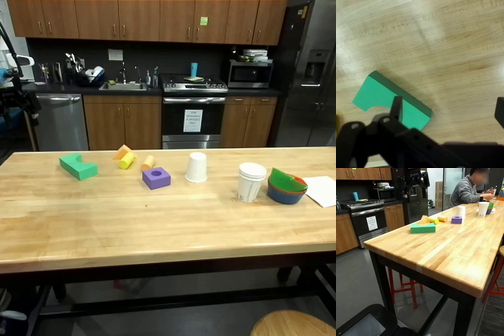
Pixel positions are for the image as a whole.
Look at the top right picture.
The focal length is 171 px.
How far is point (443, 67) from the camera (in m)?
0.346
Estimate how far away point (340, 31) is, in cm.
35.1
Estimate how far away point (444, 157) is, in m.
0.074
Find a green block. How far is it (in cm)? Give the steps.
Pixel: (380, 93)
Endpoints: (361, 85), (423, 127)
Span in the image = sqrt((423 - 361)**2 + (127 - 85)**2) = 75 px
Real span ~ 15.1 cm
Depth = focal length * real span / span in the image = 171 * 15.1 / 75 = 34.4 cm
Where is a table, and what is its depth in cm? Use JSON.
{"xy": [467, 60], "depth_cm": 33.5}
